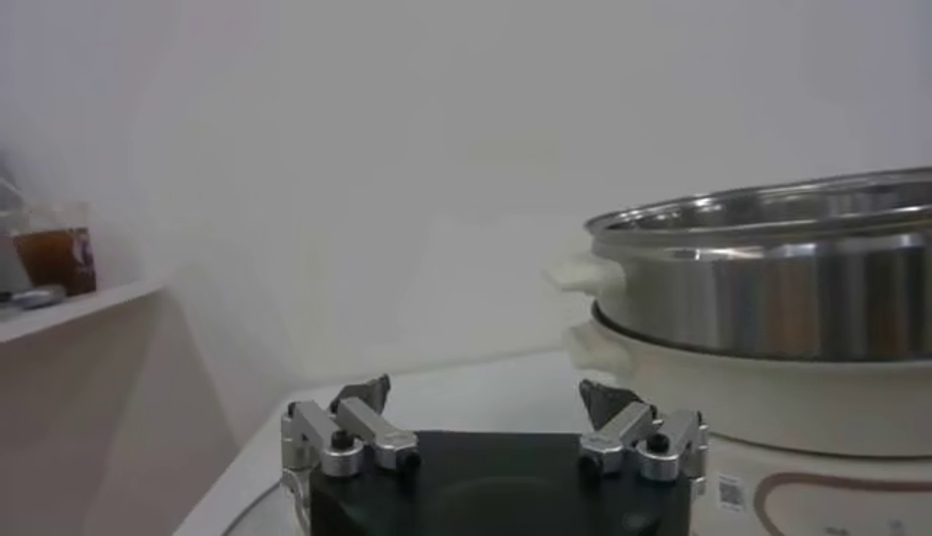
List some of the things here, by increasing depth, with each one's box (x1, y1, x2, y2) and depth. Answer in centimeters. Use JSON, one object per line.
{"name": "stainless steel steamer pot", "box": [585, 168, 932, 363], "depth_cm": 23.7}
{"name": "white electric cooker", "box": [548, 169, 932, 536], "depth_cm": 24.9}

